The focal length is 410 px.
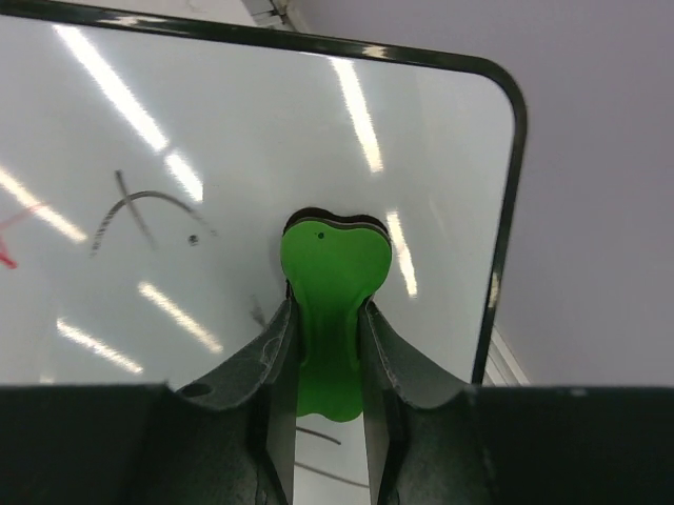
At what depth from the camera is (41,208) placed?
0.425ft

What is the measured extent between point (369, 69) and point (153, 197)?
8.3 cm

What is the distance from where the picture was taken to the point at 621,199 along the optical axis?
0.784 ft

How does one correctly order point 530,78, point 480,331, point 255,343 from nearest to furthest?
point 255,343
point 480,331
point 530,78

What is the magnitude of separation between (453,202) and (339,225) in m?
0.045

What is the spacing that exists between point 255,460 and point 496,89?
13.4 cm

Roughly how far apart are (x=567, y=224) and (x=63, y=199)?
285 millimetres

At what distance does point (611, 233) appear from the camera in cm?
25.3

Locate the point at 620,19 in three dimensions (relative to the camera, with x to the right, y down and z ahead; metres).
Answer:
(0.142, -0.117, 0.203)

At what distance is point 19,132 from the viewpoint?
123 mm

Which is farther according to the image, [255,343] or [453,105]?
[453,105]

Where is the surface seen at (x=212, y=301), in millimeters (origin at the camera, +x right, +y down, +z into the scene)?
(-46, 18, 155)

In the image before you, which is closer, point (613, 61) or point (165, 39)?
point (165, 39)

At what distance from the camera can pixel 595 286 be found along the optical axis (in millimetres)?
278

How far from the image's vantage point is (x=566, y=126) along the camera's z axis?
0.250 meters

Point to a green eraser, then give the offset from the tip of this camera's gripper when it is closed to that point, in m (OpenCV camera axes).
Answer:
(332, 300), offset (0.001, -0.005, -0.013)

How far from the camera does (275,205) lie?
0.480ft

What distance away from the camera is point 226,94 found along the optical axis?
0.425 feet
